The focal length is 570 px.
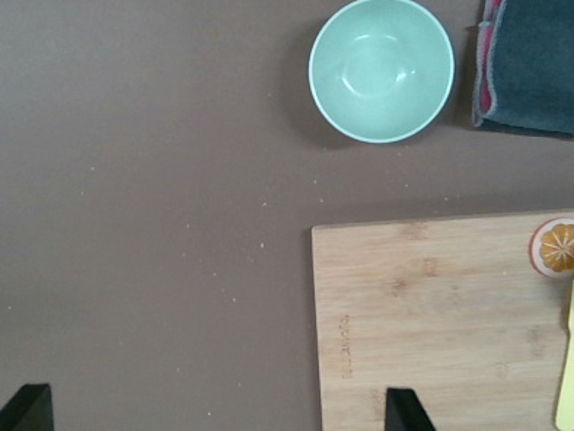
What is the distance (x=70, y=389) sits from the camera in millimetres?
583

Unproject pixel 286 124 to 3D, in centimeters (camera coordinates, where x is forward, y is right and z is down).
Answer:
(52.8, -0.1, -8.6)

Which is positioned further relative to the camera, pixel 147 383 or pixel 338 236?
pixel 147 383

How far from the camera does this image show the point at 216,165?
536 mm

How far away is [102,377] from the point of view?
581 mm

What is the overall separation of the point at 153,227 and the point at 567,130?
0.391 metres

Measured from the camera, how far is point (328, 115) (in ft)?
1.558

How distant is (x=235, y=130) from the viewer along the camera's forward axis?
1.735ft

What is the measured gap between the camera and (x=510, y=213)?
21.43 inches

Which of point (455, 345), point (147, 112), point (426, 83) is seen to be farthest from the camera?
point (455, 345)

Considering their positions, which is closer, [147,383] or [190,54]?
[190,54]

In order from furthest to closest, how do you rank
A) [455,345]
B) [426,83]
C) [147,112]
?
1. [455,345]
2. [147,112]
3. [426,83]

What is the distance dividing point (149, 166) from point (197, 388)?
0.767ft

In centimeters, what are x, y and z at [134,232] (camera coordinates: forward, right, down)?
(54.8, -15.0, 1.6)

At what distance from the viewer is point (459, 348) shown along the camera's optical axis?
1.852 ft

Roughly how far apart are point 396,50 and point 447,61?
5.1 cm

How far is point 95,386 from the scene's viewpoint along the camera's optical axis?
0.583 m

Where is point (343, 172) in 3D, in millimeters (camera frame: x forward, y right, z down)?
(539, 53, -41)

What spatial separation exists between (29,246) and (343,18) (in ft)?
1.214

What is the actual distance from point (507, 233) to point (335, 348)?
19.8cm

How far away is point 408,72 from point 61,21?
1.049ft

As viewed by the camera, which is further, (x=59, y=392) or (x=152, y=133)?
(x=59, y=392)

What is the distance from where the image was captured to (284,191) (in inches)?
21.34
